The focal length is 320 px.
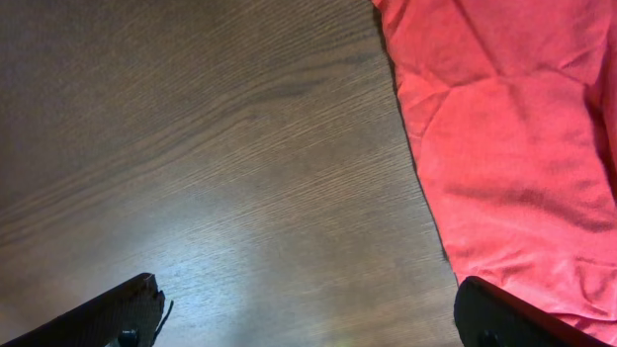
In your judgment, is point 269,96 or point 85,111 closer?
point 269,96

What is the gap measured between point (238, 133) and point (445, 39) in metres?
0.17

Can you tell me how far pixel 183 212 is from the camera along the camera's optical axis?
1.021 ft

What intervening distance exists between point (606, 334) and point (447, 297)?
13.6 centimetres

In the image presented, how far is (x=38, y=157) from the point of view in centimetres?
31.2

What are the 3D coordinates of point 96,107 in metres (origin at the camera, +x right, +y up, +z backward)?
(-0.185, 0.058, -0.277)

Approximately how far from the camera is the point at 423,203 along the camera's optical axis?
0.27m

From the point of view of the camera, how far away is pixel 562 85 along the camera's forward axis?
20.8 cm

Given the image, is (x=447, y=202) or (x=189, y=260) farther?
(x=189, y=260)

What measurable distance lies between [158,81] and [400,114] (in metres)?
0.19

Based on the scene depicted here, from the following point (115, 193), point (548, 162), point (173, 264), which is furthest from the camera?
point (173, 264)

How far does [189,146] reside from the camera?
279 millimetres

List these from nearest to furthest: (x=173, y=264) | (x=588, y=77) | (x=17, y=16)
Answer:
(x=588, y=77) → (x=17, y=16) → (x=173, y=264)

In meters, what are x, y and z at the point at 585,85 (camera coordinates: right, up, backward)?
(0.179, 0.057, -0.206)

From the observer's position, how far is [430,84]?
0.731ft

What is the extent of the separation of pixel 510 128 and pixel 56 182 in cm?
41.2

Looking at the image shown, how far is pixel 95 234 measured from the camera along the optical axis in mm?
344

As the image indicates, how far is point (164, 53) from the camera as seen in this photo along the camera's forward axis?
0.25 meters

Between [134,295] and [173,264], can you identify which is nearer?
[134,295]

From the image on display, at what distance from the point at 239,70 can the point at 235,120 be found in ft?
0.13

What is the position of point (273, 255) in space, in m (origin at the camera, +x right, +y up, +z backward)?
(-0.035, -0.081, -0.317)

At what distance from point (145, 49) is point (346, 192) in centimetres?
19.6

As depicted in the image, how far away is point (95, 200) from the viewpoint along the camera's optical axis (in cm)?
32.3
